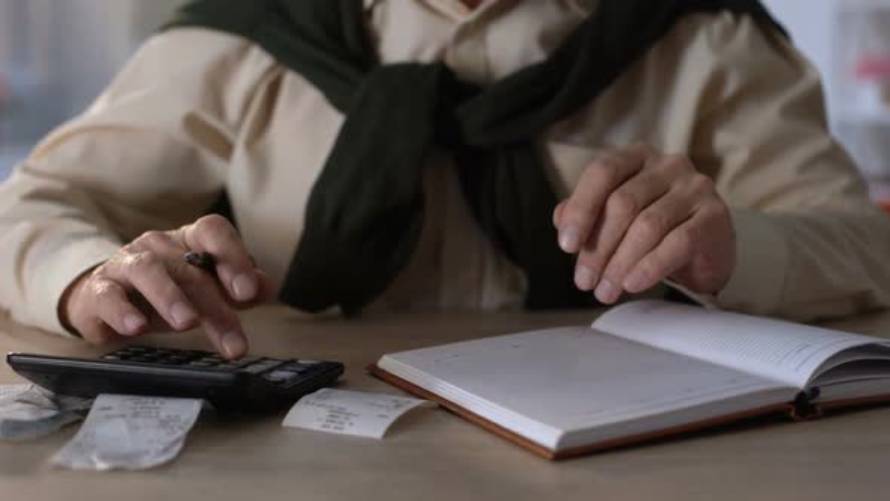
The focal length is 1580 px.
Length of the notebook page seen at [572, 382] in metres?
0.191 m.
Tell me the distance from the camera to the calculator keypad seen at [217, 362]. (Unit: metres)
0.759 m.
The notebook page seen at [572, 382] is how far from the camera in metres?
0.720 m.
